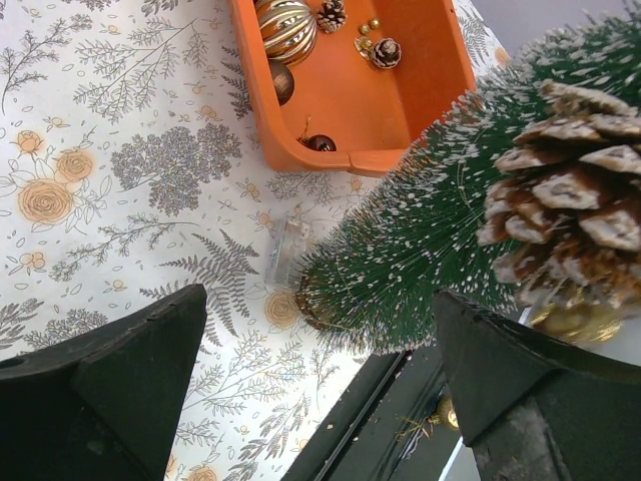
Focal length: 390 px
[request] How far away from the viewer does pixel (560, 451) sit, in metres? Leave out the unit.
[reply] 0.070
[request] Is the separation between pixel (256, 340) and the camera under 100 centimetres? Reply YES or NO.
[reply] YES
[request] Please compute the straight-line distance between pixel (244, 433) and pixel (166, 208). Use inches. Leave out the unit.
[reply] 9.0
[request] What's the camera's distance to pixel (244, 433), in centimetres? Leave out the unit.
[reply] 37.1
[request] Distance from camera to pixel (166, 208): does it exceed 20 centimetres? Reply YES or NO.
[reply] YES
